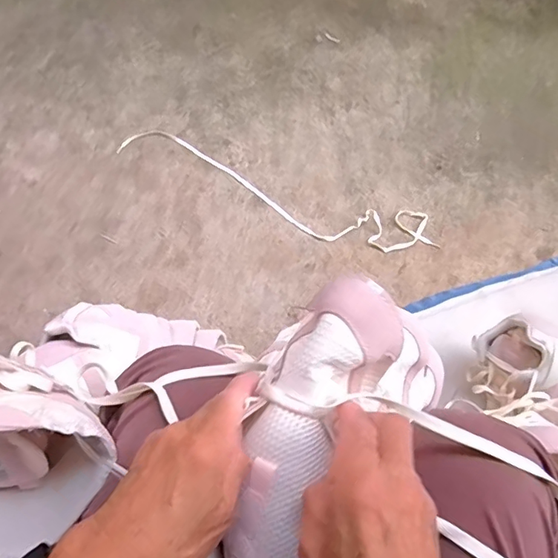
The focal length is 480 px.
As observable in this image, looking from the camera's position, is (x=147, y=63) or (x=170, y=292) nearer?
(x=170, y=292)

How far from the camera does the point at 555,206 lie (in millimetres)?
993

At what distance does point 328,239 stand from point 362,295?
638 millimetres

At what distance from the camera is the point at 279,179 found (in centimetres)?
102.6

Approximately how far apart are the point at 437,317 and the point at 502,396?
20.1cm

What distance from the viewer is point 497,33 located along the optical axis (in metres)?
1.26

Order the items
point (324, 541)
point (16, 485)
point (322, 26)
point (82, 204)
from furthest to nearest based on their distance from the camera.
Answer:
point (322, 26)
point (82, 204)
point (16, 485)
point (324, 541)

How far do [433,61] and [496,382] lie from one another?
844mm

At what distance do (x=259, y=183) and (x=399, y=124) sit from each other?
355mm

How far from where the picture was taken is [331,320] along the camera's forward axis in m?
0.31

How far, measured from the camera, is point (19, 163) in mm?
1054

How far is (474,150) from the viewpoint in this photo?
1054 millimetres

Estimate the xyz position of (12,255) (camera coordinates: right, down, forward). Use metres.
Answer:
(-0.520, -0.047, 0.937)

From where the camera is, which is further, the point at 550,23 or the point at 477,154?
the point at 550,23

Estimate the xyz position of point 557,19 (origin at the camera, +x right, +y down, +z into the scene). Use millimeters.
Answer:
(754, -702, 1300)

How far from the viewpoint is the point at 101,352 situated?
1.798ft

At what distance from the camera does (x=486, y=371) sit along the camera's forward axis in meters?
0.73

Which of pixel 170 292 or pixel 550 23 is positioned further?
pixel 550 23

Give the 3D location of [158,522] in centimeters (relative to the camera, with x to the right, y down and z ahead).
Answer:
(-6.3, 12.8, 25.2)

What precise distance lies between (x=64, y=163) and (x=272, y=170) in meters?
0.46

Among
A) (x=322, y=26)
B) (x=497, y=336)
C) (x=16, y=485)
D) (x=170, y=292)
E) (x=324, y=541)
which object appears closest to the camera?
(x=324, y=541)

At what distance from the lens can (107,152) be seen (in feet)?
3.52

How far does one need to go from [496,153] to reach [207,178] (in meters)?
0.63
